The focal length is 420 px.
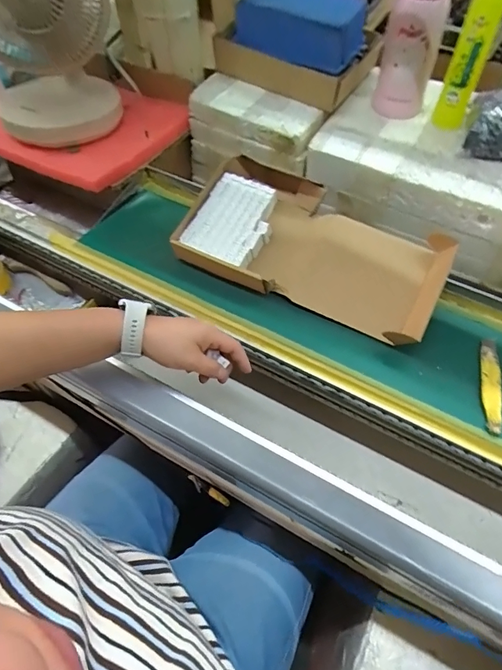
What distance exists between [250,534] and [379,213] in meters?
0.54

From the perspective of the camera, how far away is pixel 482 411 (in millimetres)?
447

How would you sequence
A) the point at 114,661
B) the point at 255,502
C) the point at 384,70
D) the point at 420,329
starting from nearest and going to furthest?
the point at 114,661, the point at 420,329, the point at 255,502, the point at 384,70

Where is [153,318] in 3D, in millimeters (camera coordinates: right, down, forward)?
(-103, -16, 445)

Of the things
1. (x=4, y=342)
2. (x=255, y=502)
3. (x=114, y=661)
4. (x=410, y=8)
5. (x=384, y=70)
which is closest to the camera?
(x=114, y=661)

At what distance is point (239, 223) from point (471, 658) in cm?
63.7

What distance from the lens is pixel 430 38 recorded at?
622 millimetres

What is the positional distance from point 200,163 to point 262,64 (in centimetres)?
22.2

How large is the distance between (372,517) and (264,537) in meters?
0.21

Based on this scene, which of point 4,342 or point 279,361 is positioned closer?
point 4,342

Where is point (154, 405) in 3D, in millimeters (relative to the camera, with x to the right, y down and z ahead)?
(-107, 80, 463)

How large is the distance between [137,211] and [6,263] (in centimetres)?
23.7

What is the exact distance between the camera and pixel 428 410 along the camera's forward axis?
44.8 centimetres

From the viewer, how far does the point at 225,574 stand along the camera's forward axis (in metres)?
0.51

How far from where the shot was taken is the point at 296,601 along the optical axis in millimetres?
517

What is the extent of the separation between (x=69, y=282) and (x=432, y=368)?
0.53m

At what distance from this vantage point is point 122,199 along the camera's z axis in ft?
2.17

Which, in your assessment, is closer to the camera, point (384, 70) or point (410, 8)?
point (410, 8)

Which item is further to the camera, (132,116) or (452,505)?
(132,116)

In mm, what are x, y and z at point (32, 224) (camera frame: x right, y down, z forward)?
(-312, -157, 620)

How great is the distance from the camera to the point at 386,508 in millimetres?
395

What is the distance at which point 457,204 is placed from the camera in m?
0.61

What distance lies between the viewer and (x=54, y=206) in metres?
0.77
